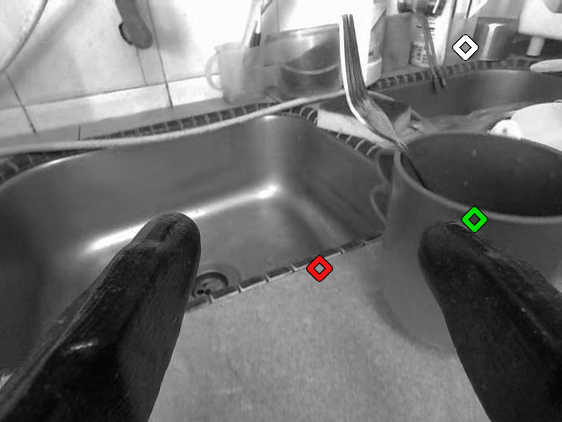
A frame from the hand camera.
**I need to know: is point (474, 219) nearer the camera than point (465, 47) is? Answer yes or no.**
yes

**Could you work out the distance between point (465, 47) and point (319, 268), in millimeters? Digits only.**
665

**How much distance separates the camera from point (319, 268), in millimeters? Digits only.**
247

